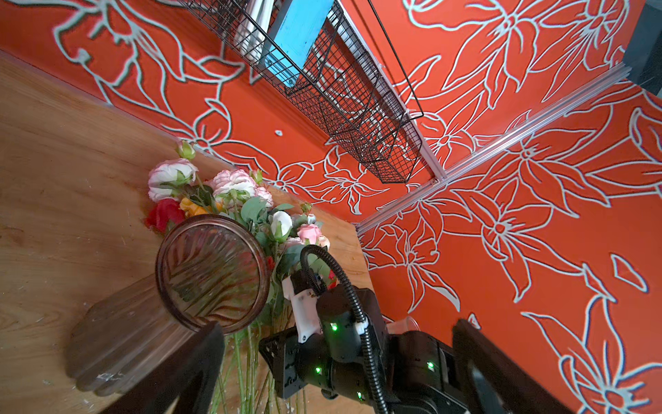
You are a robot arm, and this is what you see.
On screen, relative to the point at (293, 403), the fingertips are higher.
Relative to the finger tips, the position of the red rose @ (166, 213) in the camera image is higher.
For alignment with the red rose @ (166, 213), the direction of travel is left.
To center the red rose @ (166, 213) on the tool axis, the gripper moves 26.0 cm left and 9.2 cm down.
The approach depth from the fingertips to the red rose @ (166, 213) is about 25.4 cm.
